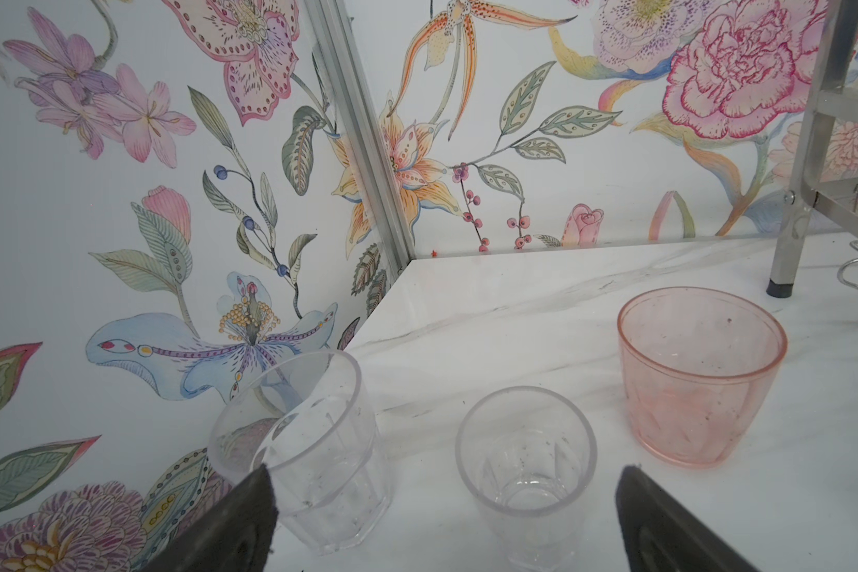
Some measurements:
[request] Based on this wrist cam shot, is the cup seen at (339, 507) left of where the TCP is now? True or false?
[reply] True
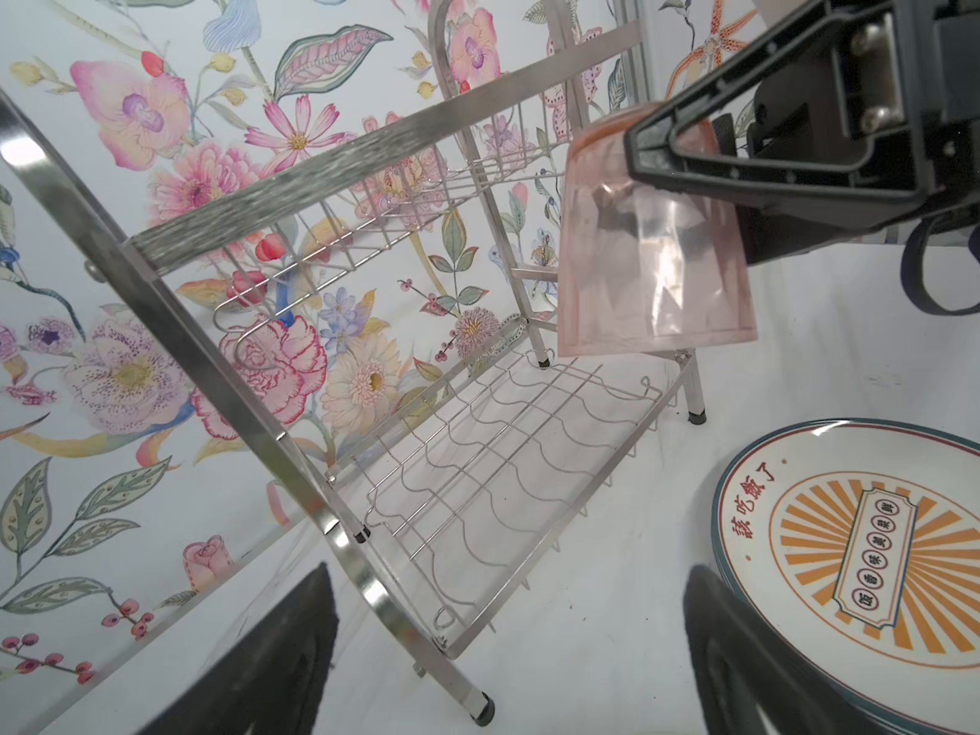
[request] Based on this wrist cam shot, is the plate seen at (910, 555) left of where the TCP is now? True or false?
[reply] False
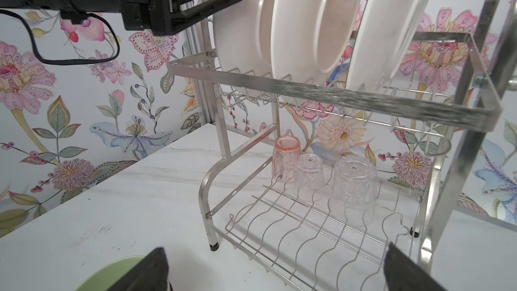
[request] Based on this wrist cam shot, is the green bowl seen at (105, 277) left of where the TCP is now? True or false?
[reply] True
